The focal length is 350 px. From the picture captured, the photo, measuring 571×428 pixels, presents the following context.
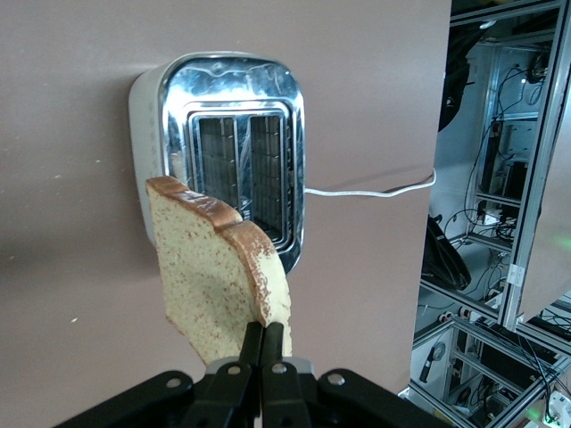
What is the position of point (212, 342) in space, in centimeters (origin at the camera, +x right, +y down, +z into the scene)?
(-4.1, 6.9, 18.7)

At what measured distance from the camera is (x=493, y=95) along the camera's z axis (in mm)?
2016

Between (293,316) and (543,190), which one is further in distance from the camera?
(543,190)

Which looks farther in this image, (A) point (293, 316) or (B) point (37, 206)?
(A) point (293, 316)

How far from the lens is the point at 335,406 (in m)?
0.104

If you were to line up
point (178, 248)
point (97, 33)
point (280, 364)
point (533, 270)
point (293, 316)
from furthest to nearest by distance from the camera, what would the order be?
point (533, 270)
point (293, 316)
point (97, 33)
point (178, 248)
point (280, 364)

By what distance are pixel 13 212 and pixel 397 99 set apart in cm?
65.0

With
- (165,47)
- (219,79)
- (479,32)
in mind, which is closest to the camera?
(219,79)

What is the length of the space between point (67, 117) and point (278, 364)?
41.8 cm

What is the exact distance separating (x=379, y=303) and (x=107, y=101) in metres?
0.693

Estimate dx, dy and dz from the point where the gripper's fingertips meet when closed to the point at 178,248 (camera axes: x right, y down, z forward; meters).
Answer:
(-0.050, -0.041, 0.030)

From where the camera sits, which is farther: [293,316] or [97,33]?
[293,316]

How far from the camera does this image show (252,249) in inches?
6.02

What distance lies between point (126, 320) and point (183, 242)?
0.389 m

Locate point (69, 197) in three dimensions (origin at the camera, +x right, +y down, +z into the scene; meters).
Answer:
(-0.271, -0.022, 0.425)

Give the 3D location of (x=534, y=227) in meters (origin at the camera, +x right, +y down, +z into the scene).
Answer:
(0.888, 0.045, 1.228)

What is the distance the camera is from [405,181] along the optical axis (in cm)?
76.0

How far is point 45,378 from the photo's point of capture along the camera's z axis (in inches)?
18.19

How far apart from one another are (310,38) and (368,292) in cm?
53.8

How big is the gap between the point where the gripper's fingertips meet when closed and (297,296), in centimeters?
52.2

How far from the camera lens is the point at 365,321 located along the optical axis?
813mm

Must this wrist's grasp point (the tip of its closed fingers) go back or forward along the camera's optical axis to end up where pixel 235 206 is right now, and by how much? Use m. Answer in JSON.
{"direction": "forward", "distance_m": 0.191}

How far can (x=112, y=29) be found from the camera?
405 mm

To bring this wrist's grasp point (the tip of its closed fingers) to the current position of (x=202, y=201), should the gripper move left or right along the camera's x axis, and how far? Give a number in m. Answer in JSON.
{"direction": "left", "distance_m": 0.034}

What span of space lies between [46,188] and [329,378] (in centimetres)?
43.4

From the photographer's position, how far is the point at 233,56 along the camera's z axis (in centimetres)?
31.4

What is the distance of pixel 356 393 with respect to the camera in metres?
0.101
